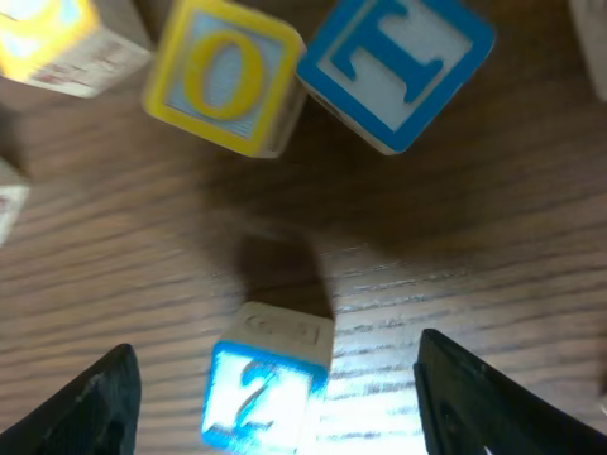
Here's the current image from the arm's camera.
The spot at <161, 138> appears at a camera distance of 12.6 centimetres.
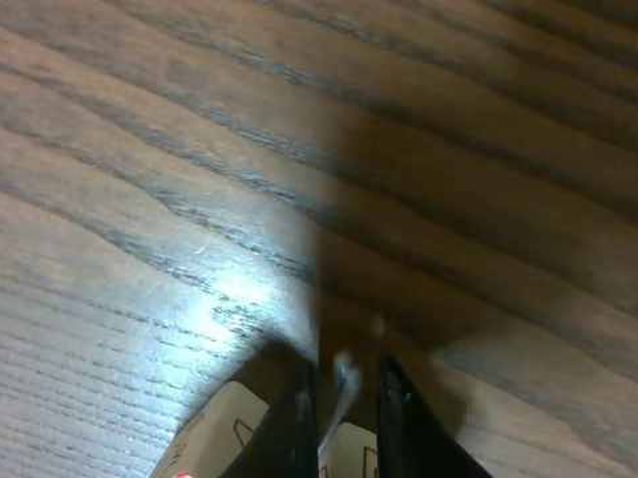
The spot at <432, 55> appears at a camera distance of 8.4 centimetres.
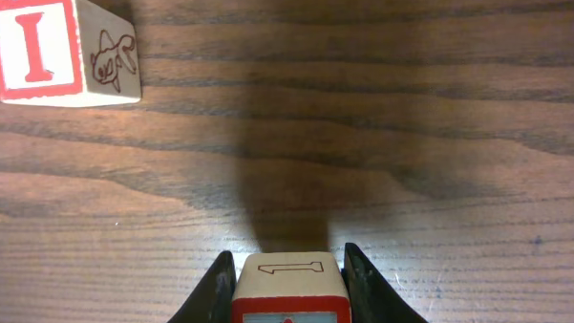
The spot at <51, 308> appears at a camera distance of 13.5 centimetres.
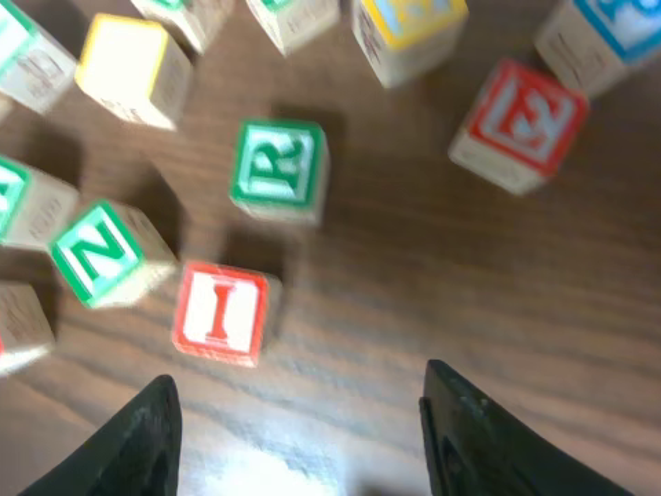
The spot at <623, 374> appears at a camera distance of 16.9 centimetres.
